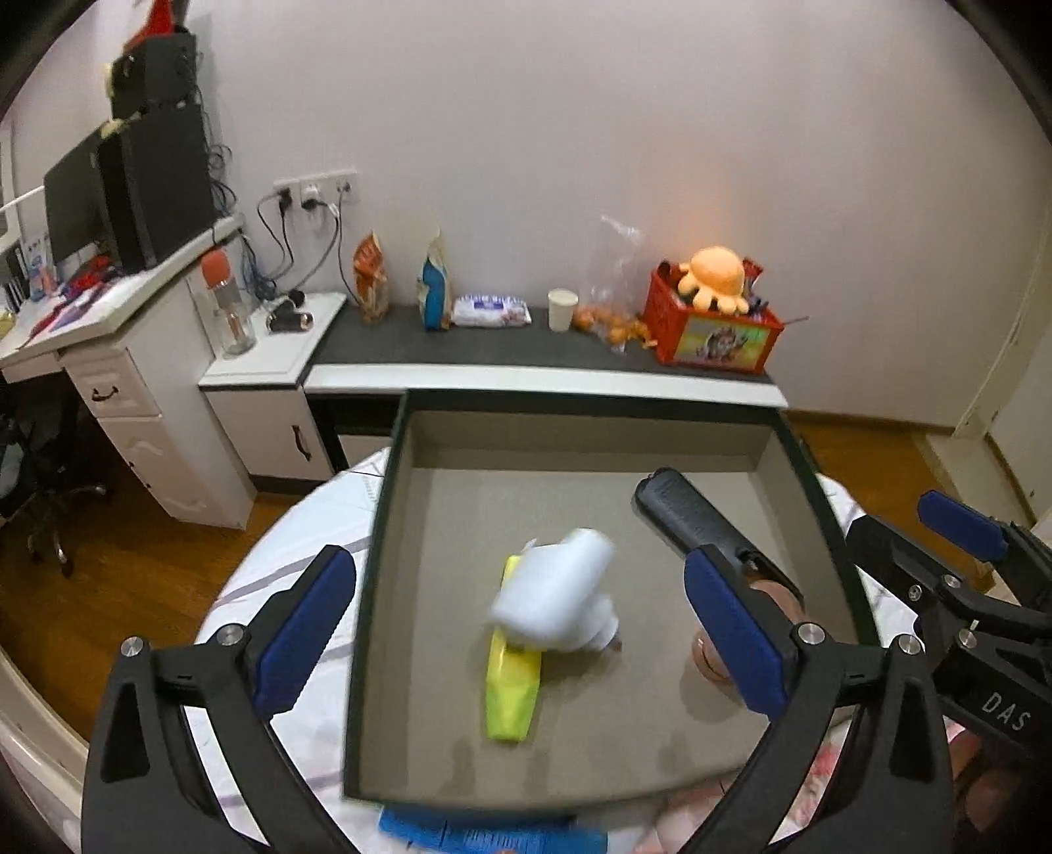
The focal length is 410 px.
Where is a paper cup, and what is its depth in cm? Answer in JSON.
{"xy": [560, 301], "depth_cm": 95.7}
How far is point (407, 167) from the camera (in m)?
0.800
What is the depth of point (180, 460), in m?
0.724
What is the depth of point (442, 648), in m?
0.194
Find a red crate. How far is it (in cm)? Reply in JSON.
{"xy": [703, 339], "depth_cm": 89.4}
